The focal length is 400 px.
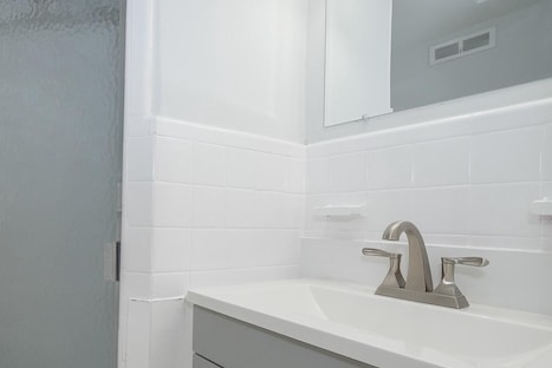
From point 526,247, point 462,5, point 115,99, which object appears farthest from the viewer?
point 115,99

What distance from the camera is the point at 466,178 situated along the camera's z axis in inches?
38.6

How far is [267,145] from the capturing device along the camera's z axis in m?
1.31

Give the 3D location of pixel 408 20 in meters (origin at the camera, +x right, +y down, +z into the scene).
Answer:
(0.40, -0.49, 1.16)

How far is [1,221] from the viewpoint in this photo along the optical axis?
4.59 feet

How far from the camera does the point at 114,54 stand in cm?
123

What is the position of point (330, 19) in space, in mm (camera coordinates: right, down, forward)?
(192, -584, 1382)

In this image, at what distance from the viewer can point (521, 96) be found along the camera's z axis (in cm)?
91

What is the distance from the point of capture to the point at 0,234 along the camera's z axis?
1401mm

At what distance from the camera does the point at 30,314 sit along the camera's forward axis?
1.34 m

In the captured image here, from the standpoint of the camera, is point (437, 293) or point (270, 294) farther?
point (270, 294)

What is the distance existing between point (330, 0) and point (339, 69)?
26 centimetres

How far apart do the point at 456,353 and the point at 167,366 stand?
0.71 meters

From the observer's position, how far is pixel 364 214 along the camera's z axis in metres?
1.20

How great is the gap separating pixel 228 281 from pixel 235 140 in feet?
1.38

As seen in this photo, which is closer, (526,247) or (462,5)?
(526,247)

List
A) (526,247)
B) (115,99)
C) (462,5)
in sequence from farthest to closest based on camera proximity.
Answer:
1. (115,99)
2. (462,5)
3. (526,247)

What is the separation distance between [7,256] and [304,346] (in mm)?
1169

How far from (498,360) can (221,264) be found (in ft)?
2.38

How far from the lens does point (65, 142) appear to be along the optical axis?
4.28 feet

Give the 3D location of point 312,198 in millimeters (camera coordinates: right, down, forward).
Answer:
(126, 48, 1374)

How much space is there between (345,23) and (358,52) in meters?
0.13

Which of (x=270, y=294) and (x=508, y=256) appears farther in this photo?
(x=270, y=294)
